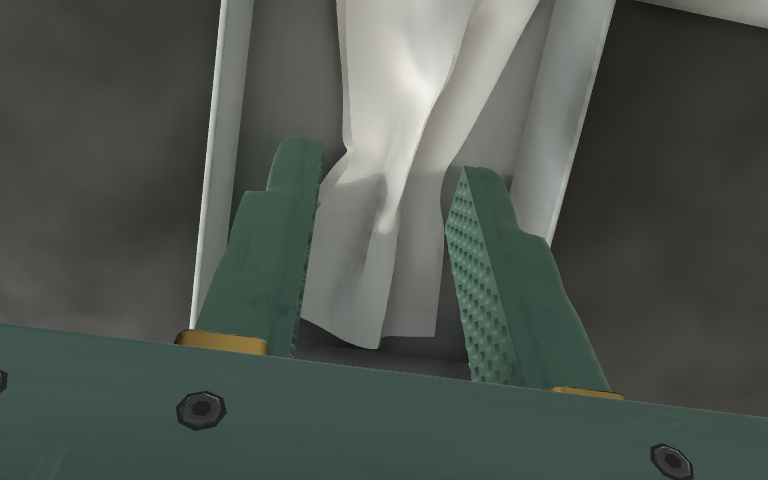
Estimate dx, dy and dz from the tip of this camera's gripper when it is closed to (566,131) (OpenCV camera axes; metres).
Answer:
(0.048, -0.015, 0.006)

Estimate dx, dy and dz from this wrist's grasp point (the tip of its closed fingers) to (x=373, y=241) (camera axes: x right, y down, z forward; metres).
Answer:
(-0.004, 0.014, 0.032)

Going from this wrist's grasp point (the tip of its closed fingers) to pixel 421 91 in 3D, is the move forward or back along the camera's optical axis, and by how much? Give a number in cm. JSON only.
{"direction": "forward", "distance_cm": 2.1}

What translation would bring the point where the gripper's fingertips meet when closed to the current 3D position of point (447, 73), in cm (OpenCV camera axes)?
(1.7, -3.4, 1.6)

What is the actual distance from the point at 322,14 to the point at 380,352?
11.5 cm

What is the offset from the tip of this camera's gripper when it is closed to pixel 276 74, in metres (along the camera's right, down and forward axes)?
(-0.034, -0.037, 0.030)

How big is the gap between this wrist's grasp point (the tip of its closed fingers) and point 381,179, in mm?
38

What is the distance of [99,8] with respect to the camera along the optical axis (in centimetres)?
17.8

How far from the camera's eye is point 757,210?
213 mm

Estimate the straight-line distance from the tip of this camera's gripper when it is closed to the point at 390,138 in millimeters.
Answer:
37

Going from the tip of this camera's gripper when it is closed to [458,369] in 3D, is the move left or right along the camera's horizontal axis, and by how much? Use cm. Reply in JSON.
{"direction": "right", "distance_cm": 2.6}

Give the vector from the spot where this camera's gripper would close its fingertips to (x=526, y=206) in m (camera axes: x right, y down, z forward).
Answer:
(0.043, 0.004, 0.027)

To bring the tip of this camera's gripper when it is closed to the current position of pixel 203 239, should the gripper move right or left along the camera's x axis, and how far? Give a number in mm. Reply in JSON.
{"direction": "left", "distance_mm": 48}

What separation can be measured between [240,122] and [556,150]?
3.79 inches

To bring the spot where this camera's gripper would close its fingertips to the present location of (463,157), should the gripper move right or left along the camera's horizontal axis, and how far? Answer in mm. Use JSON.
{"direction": "right", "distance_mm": 25}

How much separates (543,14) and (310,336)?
13.1cm

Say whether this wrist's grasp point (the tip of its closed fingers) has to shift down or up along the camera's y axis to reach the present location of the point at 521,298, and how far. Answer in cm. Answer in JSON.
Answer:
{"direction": "down", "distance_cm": 2.4}

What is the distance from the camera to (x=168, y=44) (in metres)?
0.182

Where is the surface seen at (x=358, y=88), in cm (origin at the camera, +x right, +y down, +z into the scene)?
(-0.8, -4.5, 17.6)

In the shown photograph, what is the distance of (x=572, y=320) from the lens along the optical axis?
0.103m
